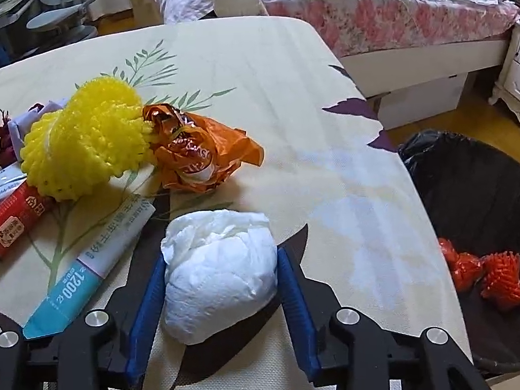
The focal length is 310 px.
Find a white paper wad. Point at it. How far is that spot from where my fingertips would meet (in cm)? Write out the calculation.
Where the fingertips would meet: at (223, 268), depth ≈ 12.9 cm
White paper wad: at (220, 275), depth ≈ 10.2 cm
Forward = object depth − fingertip depth = 10.2 − 12.9 = -2.7 cm
Right of the fingertips ≈ -0.1 cm
Down from the fingertips ≈ -0.5 cm
Straight-line distance = √(forward² + right² + down²) = √((-2.7)² + (-0.1)² + (-0.5)²) = 2.7 cm
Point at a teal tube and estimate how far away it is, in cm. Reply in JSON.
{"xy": [90, 277], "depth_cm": 12.7}
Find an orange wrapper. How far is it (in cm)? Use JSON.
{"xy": [199, 153], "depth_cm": 13.6}
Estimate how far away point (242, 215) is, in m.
0.12
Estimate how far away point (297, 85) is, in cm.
23.9
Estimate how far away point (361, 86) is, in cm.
85.1
